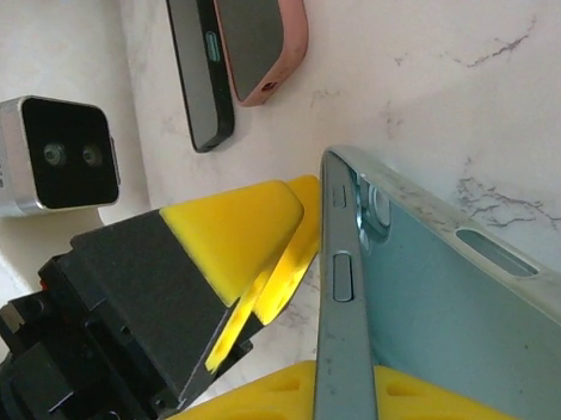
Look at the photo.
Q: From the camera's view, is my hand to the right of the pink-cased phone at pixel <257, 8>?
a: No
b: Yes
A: b
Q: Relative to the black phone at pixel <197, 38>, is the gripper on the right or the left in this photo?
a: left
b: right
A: b
